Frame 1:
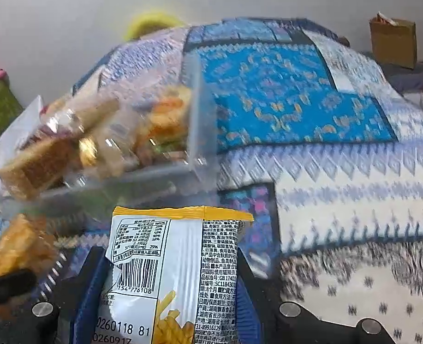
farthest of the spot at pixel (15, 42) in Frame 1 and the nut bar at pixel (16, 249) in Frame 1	spot at pixel (15, 42) in Frame 1
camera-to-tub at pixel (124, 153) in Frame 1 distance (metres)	0.20
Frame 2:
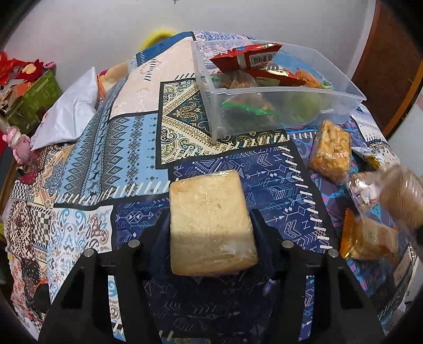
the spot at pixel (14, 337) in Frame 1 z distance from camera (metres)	0.05
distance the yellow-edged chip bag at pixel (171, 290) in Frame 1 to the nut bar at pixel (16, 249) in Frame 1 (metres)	0.15
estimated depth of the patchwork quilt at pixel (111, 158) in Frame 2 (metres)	0.18
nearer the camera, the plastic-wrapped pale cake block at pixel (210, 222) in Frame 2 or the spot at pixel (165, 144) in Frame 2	plastic-wrapped pale cake block at pixel (210, 222) in Frame 2
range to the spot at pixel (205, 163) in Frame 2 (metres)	0.17
